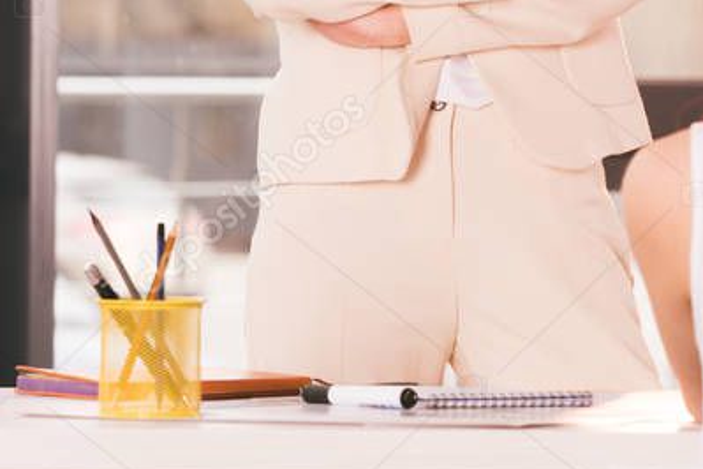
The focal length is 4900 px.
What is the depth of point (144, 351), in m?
4.063
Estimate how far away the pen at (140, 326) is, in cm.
406.0
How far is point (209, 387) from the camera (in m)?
4.169
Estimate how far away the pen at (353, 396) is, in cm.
410.9
